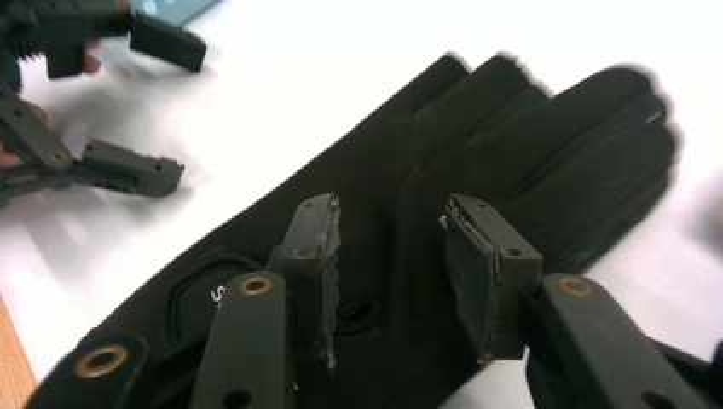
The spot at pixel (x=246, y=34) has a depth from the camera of 24.8 centimeters.
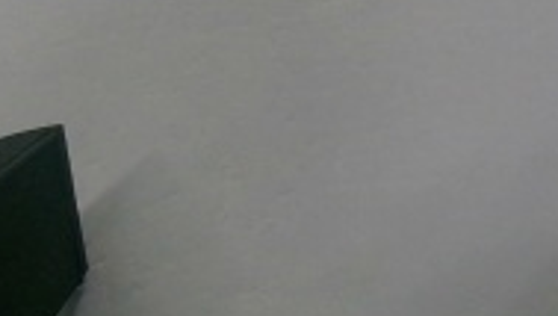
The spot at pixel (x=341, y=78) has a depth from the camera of 11.2 centimeters.
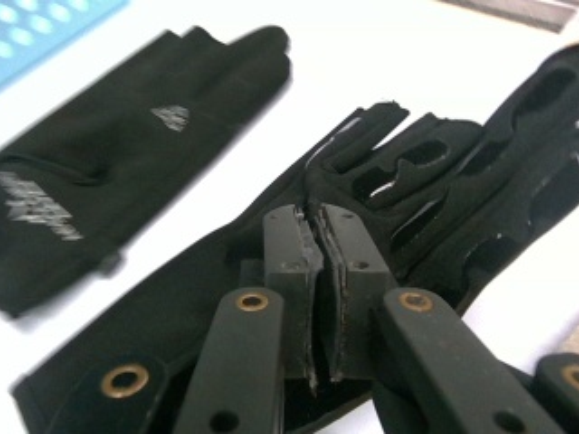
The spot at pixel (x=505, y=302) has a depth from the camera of 15.5 centimeters.
